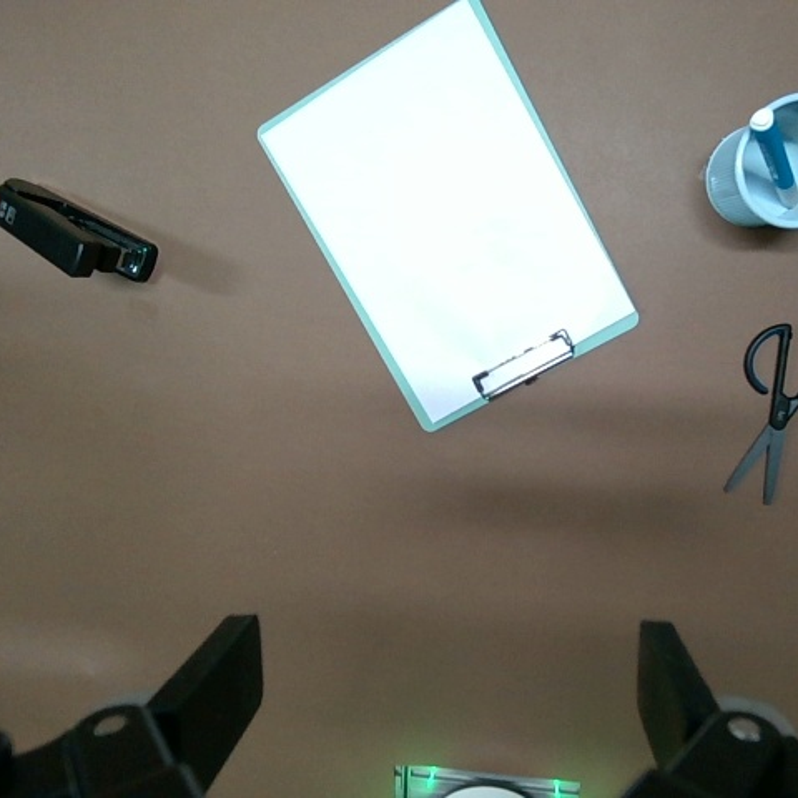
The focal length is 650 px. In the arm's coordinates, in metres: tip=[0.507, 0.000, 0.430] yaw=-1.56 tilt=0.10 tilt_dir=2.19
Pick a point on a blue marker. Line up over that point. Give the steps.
Blue marker: pixel (768, 137)
Where the gripper would land: (521, 384)
Offset right in the image ≈ 0.173 m
Offset up in the image ≈ 0.187 m
Image right, in the arm's axes = (cos(yaw), sin(yaw)) = (cos(-1.56), sin(-1.56)) = (0.011, -1.000)
Image up, in the arm's axes = (-sin(yaw), cos(yaw)) = (1.000, 0.011)
Move = offset right × image right + offset up × image up = 0.173 × (0.011, -1.000) + 0.187 × (1.000, 0.011) = (0.189, -0.171) m
New position = tip + move = (0.507, 0.000) + (0.189, -0.171) = (0.696, -0.171) m
Length of the move = √(0.189² + (-0.171)²) = 0.255 m
Lined up already (within 0.02 m)? 0.255 ≥ 0.02, so no
